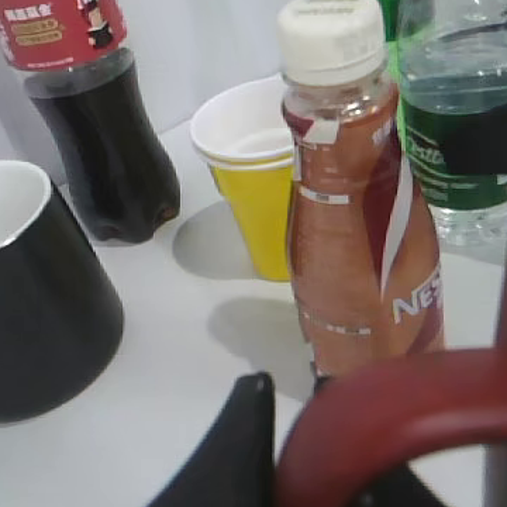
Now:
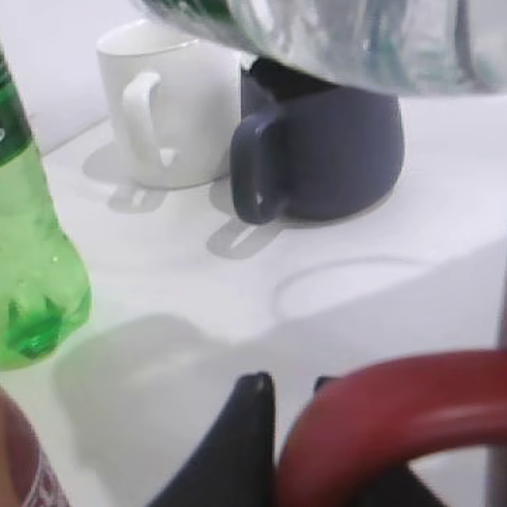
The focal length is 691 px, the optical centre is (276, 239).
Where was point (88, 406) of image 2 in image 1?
hidden
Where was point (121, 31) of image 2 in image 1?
out of view
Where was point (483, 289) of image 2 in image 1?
out of view
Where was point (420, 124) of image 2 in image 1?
out of view
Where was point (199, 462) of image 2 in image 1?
on the gripper
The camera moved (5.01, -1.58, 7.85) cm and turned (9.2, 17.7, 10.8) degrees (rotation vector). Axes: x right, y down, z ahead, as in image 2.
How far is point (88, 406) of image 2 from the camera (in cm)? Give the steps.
In image 1: hidden, so can't triangulate
Depth by eye ≈ 27.7 cm
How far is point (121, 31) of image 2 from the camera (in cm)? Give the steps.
In image 1: out of view, so can't triangulate
Depth by eye ≈ 43.4 cm
